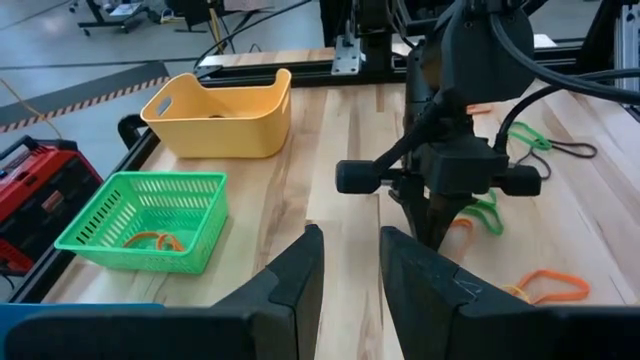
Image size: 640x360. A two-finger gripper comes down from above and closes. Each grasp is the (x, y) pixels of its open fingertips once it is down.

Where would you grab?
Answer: [[122, 283], [148, 247]]

